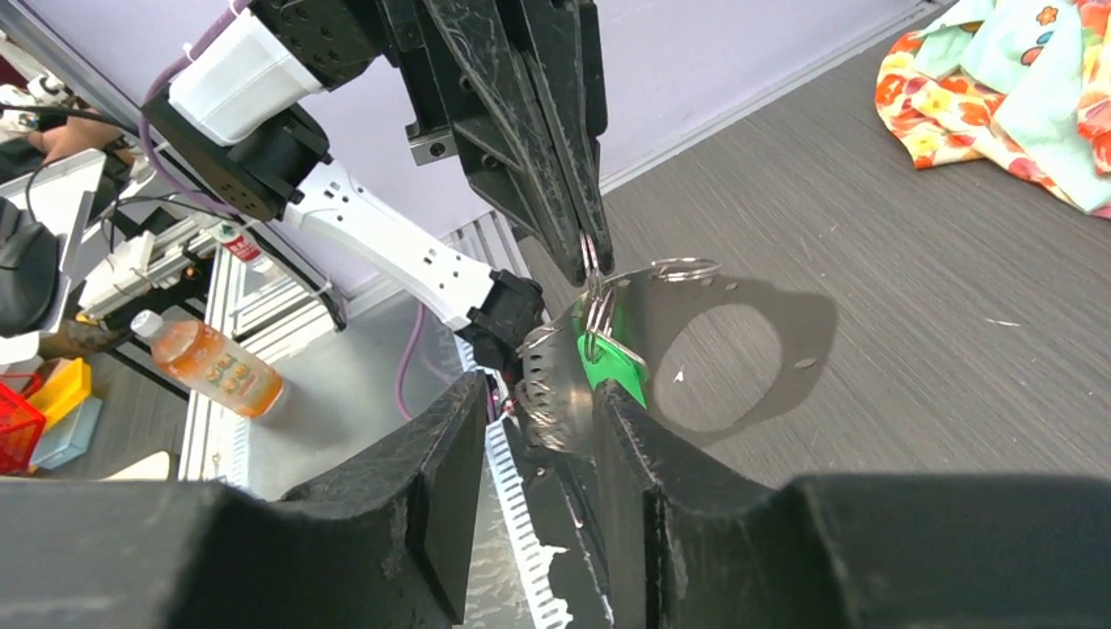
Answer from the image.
the bottle located at (194,353) width across ... 7.5 centimeters
the bottle located at (194,353) observed depth ... 71.5 centimeters
